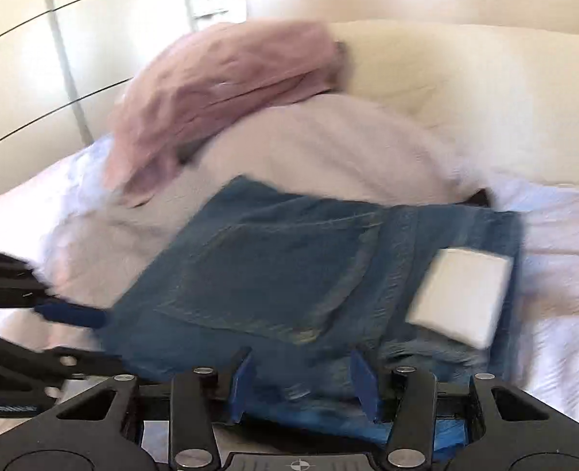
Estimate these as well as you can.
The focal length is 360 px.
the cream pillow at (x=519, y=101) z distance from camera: 35cm
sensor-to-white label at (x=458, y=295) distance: 20cm
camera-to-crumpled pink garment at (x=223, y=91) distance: 60cm
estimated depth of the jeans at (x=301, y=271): 27cm
